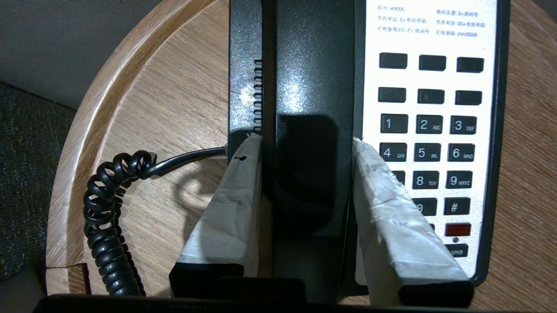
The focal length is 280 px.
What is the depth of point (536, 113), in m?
0.219
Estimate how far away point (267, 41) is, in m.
0.102
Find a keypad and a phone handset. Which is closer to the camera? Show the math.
Keypad: at (428, 152), depth ≈ 15.5 cm
Phone handset: at (311, 86), depth ≈ 9.8 cm
Depths: 9.8 < 15.5
Closer: phone handset
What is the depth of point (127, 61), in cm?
18.1
